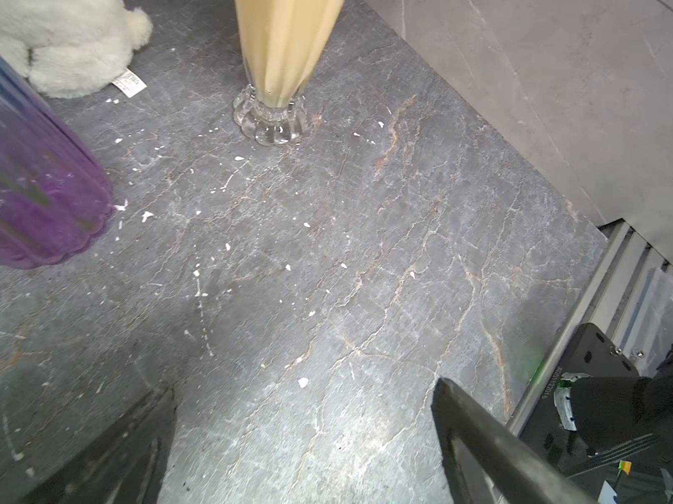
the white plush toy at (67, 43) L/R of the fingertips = left
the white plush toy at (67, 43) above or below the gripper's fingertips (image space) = above
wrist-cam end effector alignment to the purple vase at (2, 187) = left 18.7 cm; up 3.7 cm
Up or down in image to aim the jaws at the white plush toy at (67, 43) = up
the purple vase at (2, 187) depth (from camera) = 17.4 cm
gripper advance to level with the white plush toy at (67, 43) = 25.9 cm
